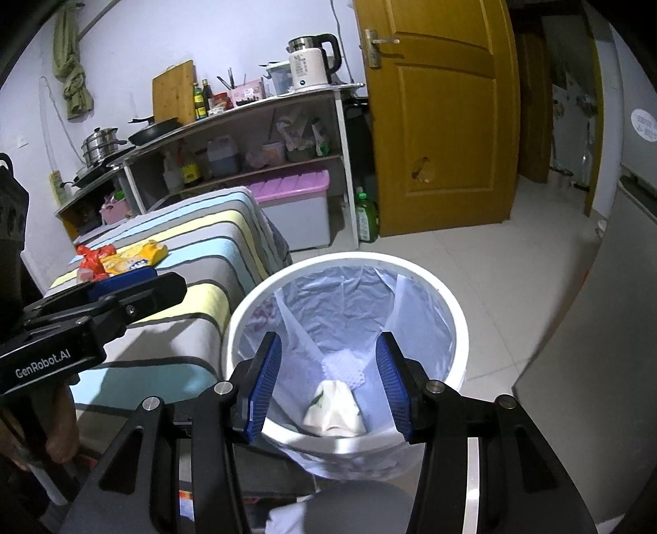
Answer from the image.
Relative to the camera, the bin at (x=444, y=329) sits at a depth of 24 cm.
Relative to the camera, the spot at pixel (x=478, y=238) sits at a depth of 111 cm.
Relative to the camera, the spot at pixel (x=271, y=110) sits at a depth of 113 cm.
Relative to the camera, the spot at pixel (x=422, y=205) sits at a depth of 112 cm.
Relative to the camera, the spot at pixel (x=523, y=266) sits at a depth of 92 cm.
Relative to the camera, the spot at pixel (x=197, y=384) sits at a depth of 16 cm.
